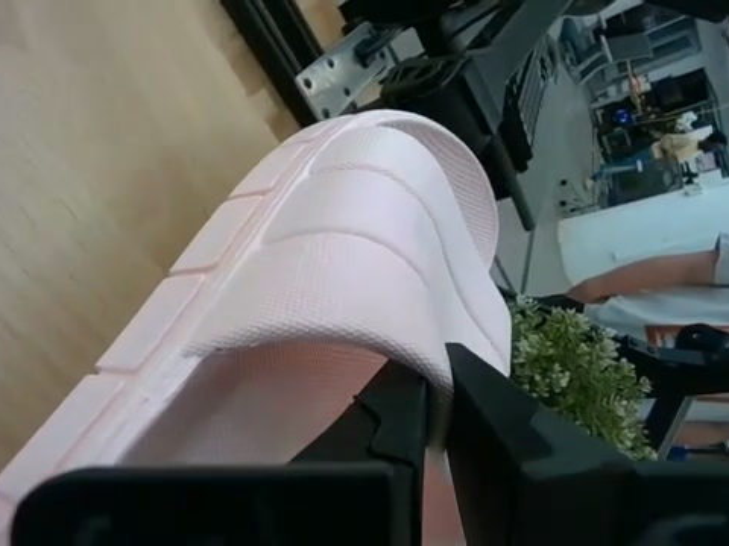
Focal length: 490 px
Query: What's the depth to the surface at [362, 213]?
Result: about 10.2 centimeters
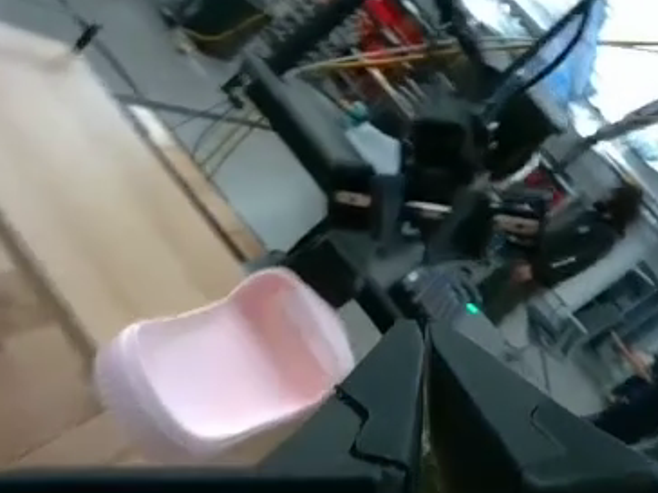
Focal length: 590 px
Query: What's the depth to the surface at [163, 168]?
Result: about 51.8 centimeters
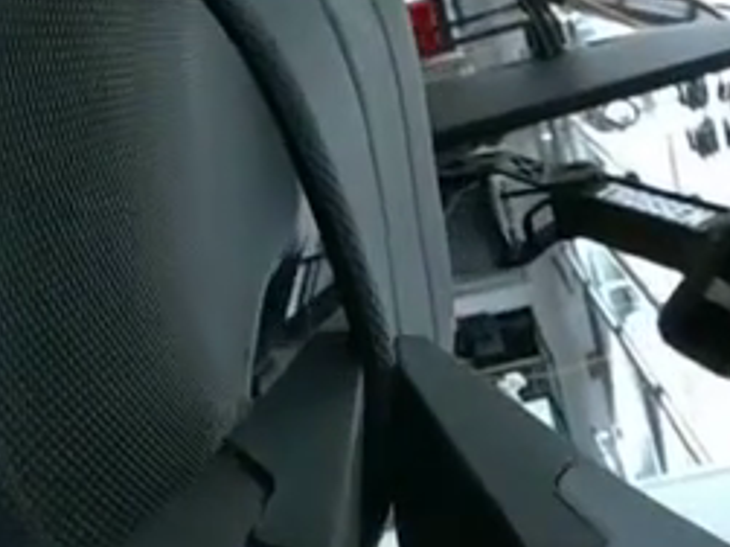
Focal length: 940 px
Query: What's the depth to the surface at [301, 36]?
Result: about 10.9 centimeters
